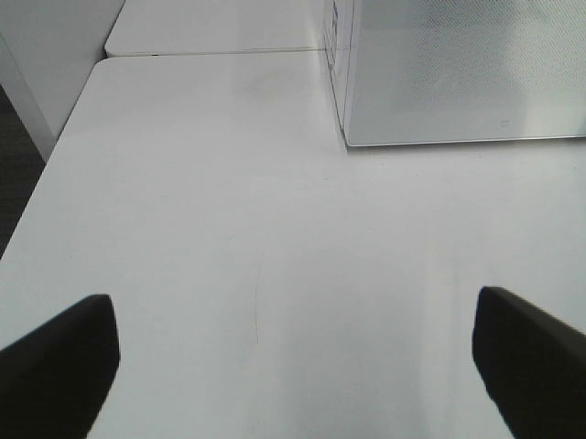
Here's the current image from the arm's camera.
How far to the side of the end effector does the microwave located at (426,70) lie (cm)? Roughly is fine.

right: 14 centimetres

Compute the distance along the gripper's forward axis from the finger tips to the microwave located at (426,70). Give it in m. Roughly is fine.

0.37 metres

